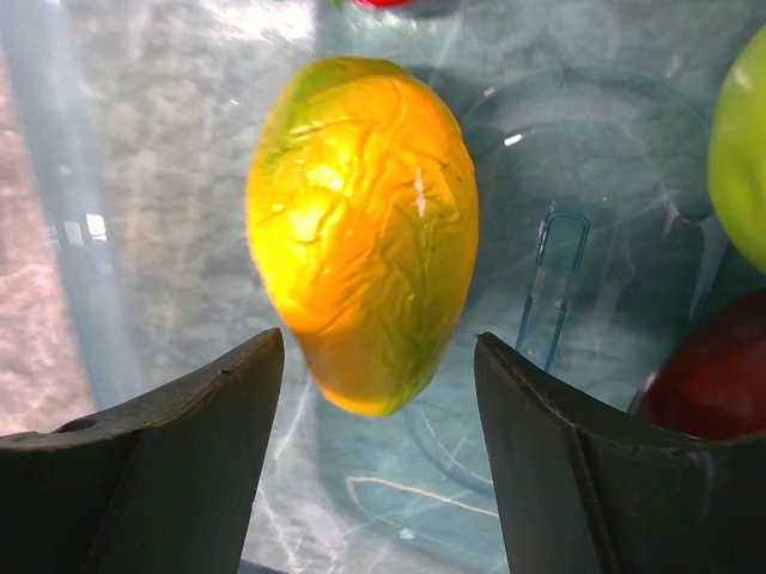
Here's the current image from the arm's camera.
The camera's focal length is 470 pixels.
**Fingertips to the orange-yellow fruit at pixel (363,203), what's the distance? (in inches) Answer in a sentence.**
Measured from the fingertips, the orange-yellow fruit at pixel (363,203) is 2.1 inches away.

